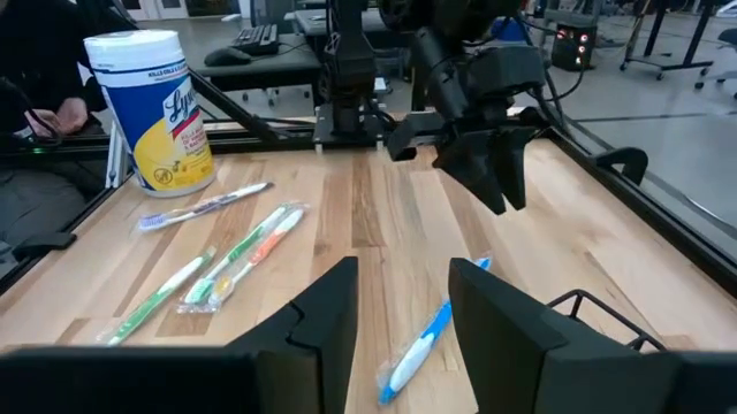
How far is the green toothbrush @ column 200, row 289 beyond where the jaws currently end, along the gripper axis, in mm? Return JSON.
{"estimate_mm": 220}
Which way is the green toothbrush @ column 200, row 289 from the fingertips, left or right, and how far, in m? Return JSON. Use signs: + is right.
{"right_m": -0.177}
